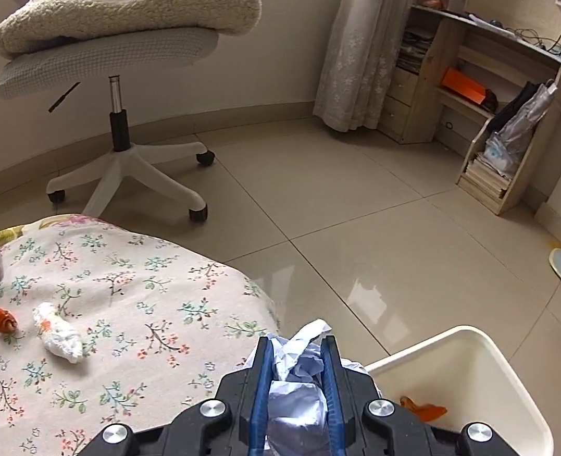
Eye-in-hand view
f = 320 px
depth order pixel column 219, row 23 vs pixel column 229, row 260 - farther - pixel column 229, row 260
range pixel column 229, row 260 to pixel column 308, row 341 - 66 centimeters
camera range to pixel column 102, row 282 - 34 centimeters
pixel column 170, row 237 camera distance - 80 centimeters
